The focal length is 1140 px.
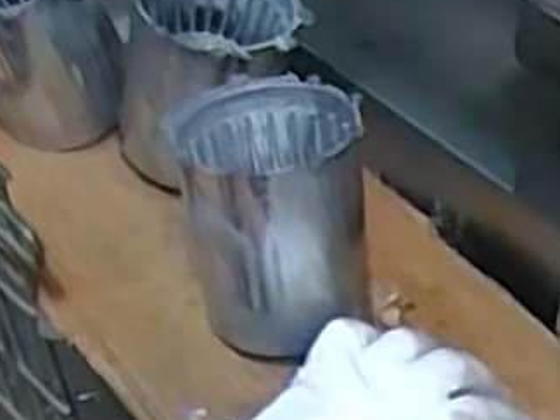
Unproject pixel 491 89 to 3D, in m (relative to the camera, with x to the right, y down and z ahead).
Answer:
(0.124, -0.071, 0.665)

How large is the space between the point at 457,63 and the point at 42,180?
264mm

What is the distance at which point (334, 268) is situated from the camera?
0.571 m

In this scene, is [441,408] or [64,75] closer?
[441,408]

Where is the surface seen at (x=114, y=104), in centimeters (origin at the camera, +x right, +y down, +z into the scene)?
(-10.4, -6.6, 71.8)

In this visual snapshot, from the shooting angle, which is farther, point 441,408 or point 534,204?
point 534,204

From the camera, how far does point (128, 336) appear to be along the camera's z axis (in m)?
0.598

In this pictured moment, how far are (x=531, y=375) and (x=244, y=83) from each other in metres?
0.210

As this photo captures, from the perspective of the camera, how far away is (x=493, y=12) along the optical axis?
0.673 meters

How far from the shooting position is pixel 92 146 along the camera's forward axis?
0.720m

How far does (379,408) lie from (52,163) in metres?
0.302

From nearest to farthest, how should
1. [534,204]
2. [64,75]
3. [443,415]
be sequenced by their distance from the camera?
1. [443,415]
2. [534,204]
3. [64,75]

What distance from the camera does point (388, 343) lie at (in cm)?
54.1

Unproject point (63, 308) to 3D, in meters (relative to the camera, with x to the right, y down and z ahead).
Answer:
(-0.117, 0.053, 0.615)

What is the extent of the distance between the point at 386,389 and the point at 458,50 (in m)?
0.249

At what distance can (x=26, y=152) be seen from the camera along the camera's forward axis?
71.8cm

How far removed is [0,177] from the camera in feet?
1.860

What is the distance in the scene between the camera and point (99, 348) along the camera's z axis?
0.587 m

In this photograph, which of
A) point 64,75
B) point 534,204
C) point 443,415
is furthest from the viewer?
point 64,75

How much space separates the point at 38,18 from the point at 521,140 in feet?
0.910

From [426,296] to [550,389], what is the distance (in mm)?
84

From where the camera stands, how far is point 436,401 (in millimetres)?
514
